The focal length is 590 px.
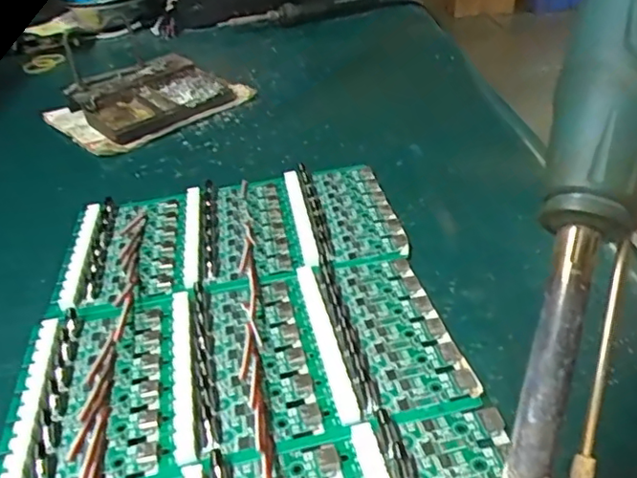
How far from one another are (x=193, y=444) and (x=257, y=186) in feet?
0.64

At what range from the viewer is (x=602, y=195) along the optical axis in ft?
0.58

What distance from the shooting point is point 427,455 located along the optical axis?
0.705 ft

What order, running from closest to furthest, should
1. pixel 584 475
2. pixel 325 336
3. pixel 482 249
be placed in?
pixel 584 475 → pixel 325 336 → pixel 482 249

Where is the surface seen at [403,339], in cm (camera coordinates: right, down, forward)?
(3.8, 4.5, 26.3)

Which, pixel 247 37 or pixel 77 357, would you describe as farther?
pixel 247 37

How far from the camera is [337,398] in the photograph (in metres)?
0.24

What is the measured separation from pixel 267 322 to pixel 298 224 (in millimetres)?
80

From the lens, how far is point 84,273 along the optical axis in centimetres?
32.1

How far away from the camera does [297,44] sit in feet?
2.05

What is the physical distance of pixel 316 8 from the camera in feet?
2.25

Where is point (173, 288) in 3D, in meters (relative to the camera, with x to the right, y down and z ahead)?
(-0.075, 0.026, 0.306)

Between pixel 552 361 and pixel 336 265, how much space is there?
5.93 inches

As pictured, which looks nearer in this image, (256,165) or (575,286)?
(575,286)

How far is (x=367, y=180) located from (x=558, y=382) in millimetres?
223

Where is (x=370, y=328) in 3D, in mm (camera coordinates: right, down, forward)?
(24, 41, 270)

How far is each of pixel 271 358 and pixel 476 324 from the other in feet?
0.31

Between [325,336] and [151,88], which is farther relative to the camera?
[151,88]

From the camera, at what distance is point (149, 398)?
24.7cm

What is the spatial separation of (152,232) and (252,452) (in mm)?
174

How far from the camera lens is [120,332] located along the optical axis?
286 mm

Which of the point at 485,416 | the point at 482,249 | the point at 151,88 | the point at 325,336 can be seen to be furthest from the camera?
the point at 151,88

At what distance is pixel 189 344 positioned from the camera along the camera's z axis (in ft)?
0.87
